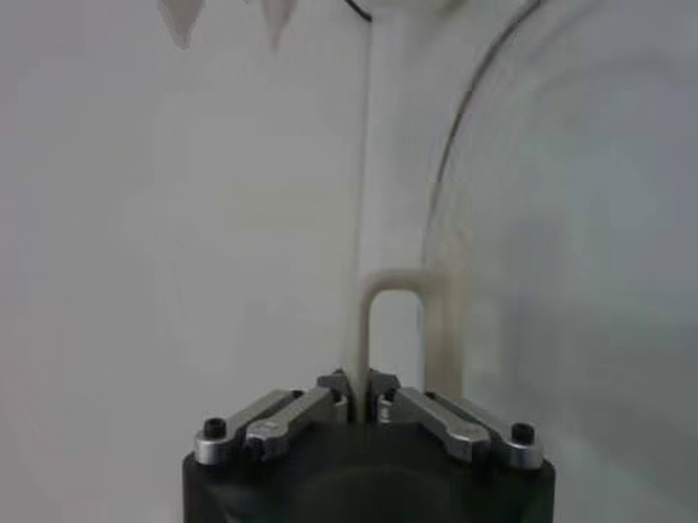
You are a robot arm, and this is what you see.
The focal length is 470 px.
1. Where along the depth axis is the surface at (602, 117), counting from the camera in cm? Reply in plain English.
19.6 cm, roughly.
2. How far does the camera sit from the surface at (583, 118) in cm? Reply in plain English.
The depth is 20.6 cm.
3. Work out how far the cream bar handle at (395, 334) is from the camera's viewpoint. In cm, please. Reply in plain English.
About 43.9 cm from the camera.
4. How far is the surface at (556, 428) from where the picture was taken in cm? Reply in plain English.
It's 21.5 cm away.
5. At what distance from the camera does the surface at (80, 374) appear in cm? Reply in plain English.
The camera is 54.4 cm from the surface at (80, 374).
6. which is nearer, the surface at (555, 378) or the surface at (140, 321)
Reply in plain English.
I'd say the surface at (555, 378).
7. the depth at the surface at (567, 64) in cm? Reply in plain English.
I'd say 21.6 cm.
